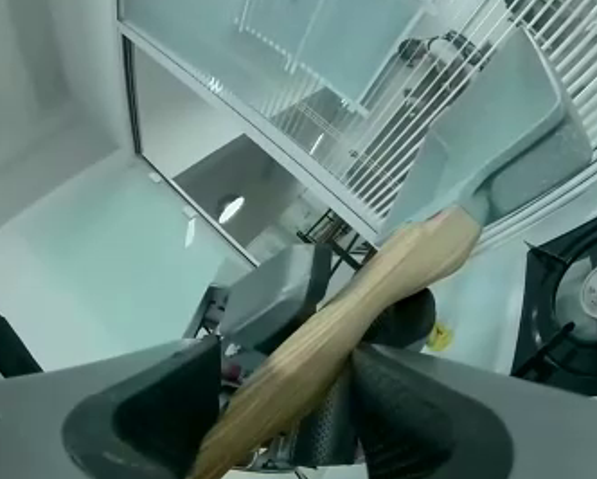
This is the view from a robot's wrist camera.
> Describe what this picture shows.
A gripper holds a utensil with a wooden handle and a pale grey-green head in a kitchen, with a stove to the right and a window with white bars behind.
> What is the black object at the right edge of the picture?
It is part of a gas stove.
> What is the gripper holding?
A wooden handle
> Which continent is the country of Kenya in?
Africa
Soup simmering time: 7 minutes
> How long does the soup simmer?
7 minutes
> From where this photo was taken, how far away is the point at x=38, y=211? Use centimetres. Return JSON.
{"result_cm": 126}
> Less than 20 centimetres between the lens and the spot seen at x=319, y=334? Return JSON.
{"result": true}
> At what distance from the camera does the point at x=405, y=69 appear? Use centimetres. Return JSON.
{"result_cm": 51}
